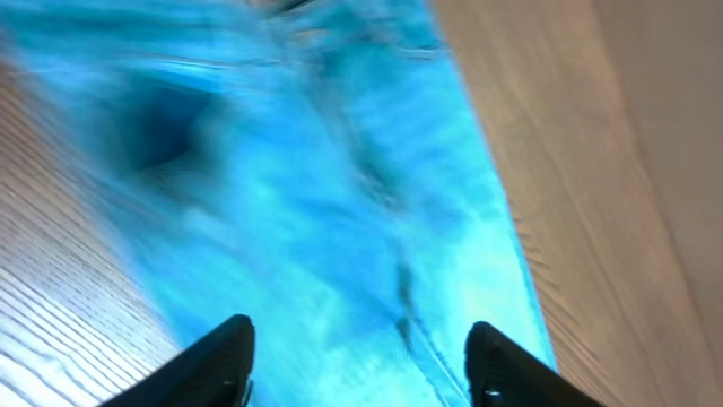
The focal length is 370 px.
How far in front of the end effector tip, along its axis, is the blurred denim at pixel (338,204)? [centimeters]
26.8 cm
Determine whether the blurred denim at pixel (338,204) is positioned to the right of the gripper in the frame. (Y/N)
N
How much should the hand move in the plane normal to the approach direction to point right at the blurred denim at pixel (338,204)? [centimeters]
left: 2.5 cm / down: 9.4 cm
